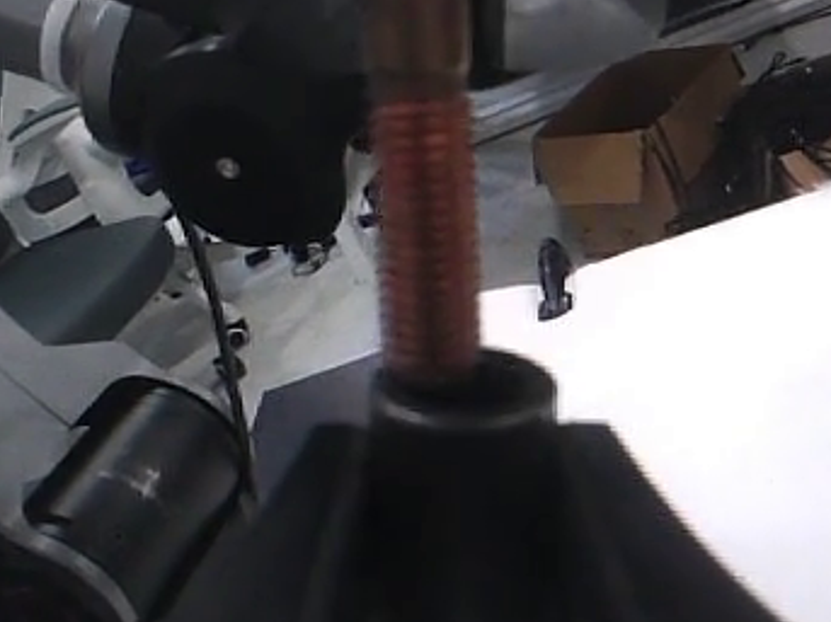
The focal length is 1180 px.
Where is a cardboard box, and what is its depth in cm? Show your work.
Location: (619, 158)
Opposite edges: (565, 217), (735, 59)
Size in the image = √((735 − 565)² + (217 − 59)²) = 232 px
True size ≈ 40.9 cm
Distance from the camera = focal length × true size ÷ size in the image = 1180 × 40.9 ÷ 232 = 208.0 cm
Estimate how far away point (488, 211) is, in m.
2.49
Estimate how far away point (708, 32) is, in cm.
275.2
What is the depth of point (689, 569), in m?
0.09
